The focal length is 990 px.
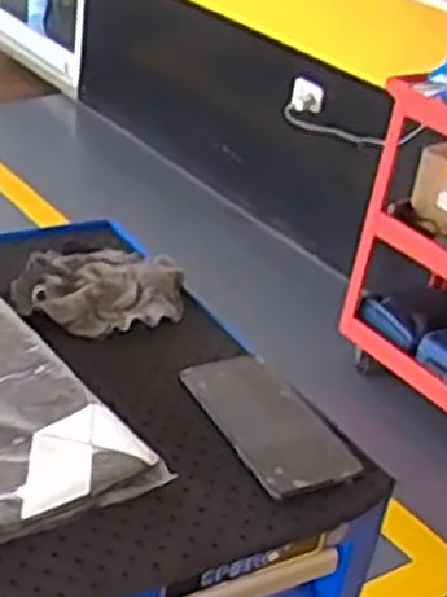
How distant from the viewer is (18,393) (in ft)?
2.42

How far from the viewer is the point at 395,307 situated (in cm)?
256.5

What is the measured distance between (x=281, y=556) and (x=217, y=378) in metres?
0.17

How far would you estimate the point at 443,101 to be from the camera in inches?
91.52

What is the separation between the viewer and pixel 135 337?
2.805ft

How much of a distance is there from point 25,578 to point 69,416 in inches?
5.76

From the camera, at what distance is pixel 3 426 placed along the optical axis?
703mm

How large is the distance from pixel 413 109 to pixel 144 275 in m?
1.61

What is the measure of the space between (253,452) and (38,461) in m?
0.16

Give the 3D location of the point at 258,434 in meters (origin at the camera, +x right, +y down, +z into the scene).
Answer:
(0.025, 0.101, 0.735)

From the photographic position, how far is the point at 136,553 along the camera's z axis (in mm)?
632

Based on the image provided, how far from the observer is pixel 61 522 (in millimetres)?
646

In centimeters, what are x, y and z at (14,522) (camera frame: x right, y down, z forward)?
(-13.4, 14.5, 62.3)

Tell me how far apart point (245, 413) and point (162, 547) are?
0.14 meters

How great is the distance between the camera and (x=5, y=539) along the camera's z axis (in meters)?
0.61

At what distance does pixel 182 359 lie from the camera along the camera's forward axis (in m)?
0.84

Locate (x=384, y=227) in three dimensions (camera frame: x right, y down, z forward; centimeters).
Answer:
(39.7, -17.4, 255.6)
